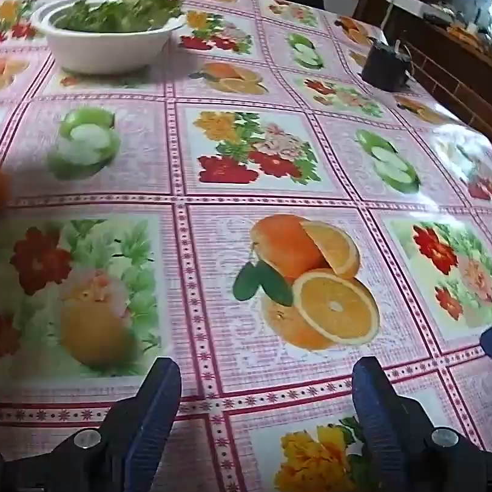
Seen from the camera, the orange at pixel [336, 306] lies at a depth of 7.7 inches.
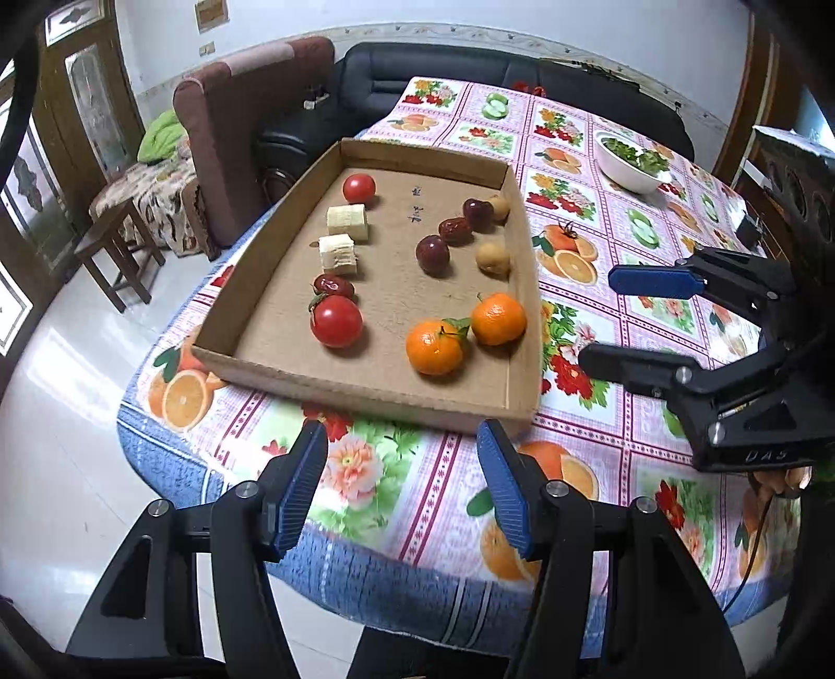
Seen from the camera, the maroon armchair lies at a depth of 32.4 inches.
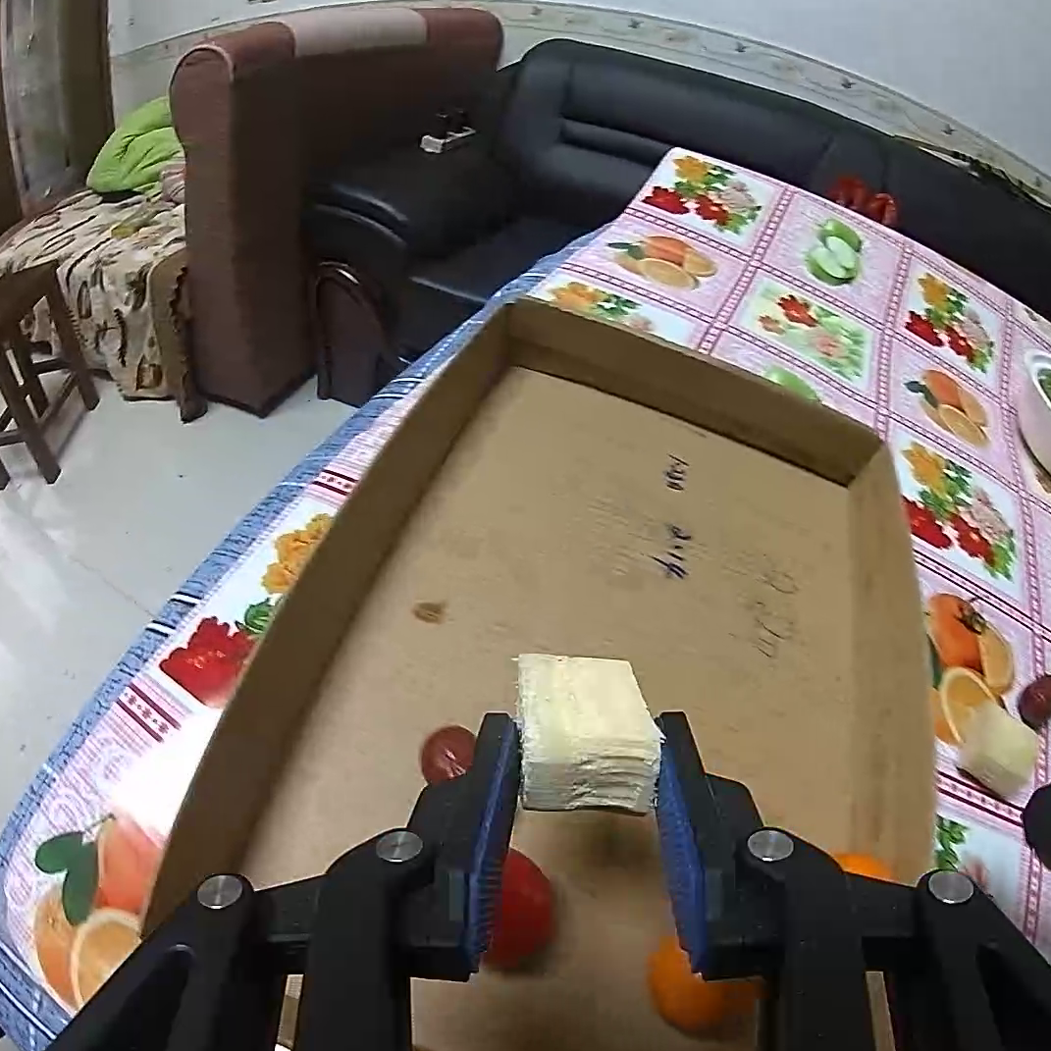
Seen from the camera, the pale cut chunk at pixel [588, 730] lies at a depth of 4.3 inches.
